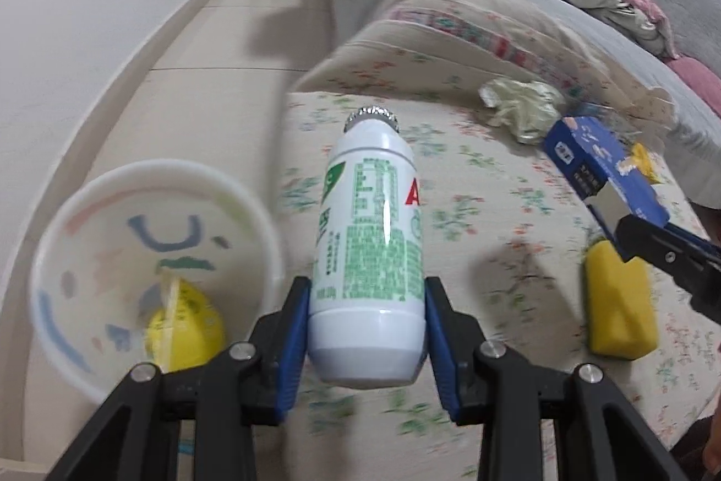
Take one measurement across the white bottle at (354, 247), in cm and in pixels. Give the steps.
Real span ≈ 3.6 cm
Edge pixels: (315, 247), (421, 247)
Span in pixels = 421 - 315 = 106 px
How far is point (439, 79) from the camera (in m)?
0.313
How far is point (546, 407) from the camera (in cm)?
6.3
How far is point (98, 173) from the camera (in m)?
0.554
